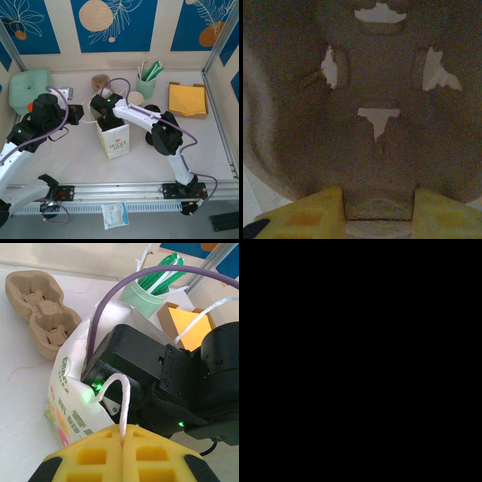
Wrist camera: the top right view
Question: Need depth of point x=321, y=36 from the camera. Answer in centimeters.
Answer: Close to 9.3 cm.

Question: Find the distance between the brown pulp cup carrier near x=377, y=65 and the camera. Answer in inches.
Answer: Its depth is about 4.1 in.

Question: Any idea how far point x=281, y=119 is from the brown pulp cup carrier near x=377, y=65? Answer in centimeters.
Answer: About 5.3 cm.

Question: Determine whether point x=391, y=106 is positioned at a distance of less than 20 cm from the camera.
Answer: yep

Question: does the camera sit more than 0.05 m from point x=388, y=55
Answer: yep

